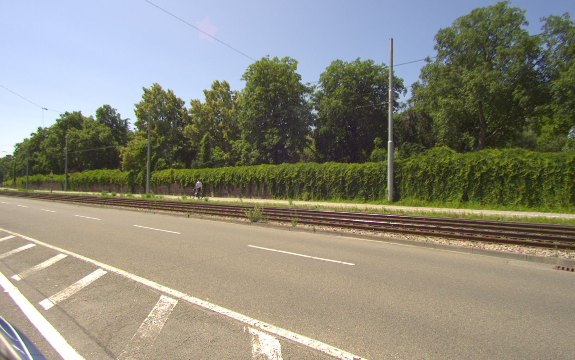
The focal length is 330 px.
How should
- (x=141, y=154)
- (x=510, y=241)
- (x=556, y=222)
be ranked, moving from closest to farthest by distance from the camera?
(x=510, y=241), (x=556, y=222), (x=141, y=154)

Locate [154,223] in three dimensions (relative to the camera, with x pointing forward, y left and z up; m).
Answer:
(12.78, 5.18, -1.66)

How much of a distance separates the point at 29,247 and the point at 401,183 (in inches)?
743

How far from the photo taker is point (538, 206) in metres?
16.7

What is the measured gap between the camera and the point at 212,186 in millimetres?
33432

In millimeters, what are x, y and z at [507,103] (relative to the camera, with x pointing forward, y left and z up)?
(23352, -15403, 5197)

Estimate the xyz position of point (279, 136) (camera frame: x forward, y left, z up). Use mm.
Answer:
(31122, 803, 3981)

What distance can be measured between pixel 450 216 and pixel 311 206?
311 inches

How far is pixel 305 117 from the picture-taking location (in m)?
32.7

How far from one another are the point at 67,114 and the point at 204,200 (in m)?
58.9

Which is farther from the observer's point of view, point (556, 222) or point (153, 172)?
point (153, 172)

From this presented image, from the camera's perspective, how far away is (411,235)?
32.9ft

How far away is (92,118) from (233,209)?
75.2m

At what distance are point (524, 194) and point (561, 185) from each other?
4.88 ft

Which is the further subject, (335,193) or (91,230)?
(335,193)

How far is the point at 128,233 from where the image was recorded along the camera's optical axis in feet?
32.7

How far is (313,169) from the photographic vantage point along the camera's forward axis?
2536 cm

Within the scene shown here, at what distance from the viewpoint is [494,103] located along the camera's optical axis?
89.7 ft

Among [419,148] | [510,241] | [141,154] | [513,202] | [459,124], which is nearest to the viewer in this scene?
[510,241]

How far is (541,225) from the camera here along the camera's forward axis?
12.4 metres

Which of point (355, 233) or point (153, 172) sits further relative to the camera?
point (153, 172)

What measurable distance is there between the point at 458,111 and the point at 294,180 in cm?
1258

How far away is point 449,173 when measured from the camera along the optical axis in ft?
63.3
